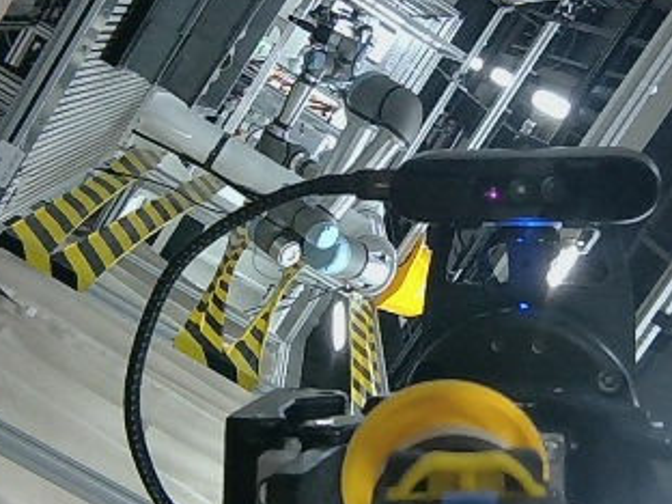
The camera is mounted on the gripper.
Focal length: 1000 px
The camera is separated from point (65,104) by 80.3 inches.
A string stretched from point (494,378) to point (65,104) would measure 73.9 inches.
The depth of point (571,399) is 10.0 inches.
